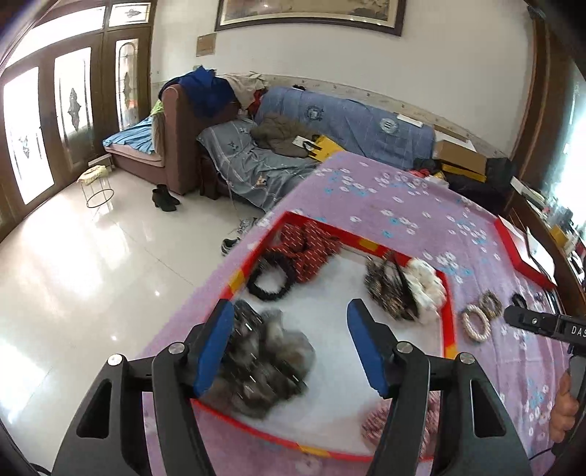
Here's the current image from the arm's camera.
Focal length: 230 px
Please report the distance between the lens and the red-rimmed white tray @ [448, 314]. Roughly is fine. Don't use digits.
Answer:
twenty-three centimetres
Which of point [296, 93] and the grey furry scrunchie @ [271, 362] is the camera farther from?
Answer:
point [296, 93]
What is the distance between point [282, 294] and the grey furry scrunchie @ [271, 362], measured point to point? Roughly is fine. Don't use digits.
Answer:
nine centimetres
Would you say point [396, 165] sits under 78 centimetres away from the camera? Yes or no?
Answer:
no
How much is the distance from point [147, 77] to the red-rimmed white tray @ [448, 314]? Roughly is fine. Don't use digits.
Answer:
three hundred ninety-five centimetres
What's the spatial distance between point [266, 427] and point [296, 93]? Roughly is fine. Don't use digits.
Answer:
two hundred one centimetres
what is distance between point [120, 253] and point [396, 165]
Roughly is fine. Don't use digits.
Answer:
two hundred one centimetres
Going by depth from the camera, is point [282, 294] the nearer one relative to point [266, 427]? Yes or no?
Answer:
no
